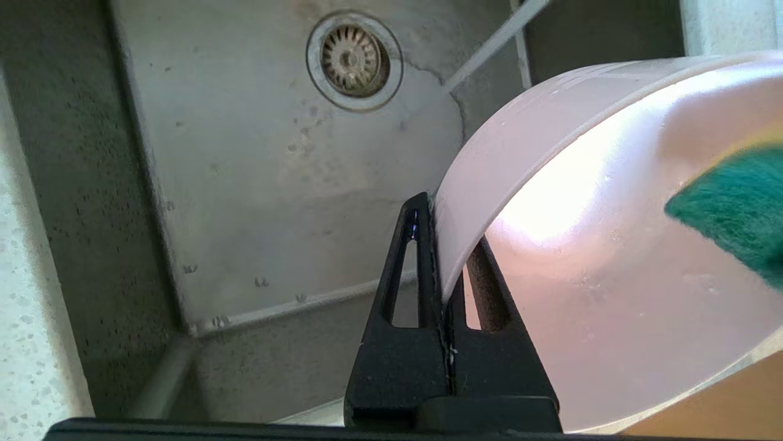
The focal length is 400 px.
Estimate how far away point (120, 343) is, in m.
0.269
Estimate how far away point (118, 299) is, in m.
0.281
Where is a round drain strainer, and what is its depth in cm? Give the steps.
Pixel: (355, 60)
Opposite edges: (307, 61), (401, 61)
Span in pixels = 401 − 307 = 94 px
Physical span ≈ 11.7 cm
Depth = focal length × physical span ÷ span in pixels = 400 × 11.7 ÷ 94 = 49.8 cm
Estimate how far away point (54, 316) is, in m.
0.203
